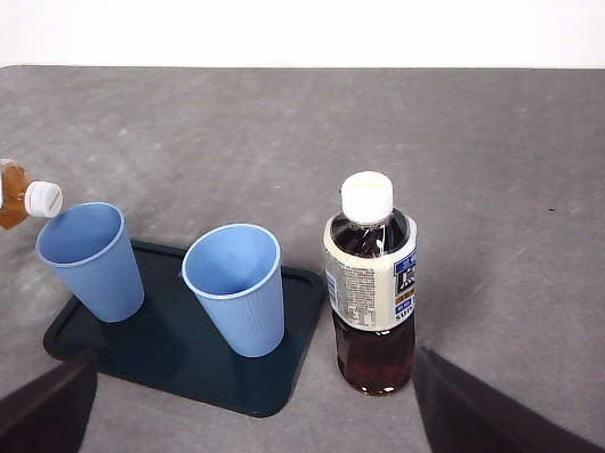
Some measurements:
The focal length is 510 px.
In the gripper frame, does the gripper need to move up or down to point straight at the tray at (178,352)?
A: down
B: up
A

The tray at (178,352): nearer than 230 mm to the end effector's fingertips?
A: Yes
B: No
B

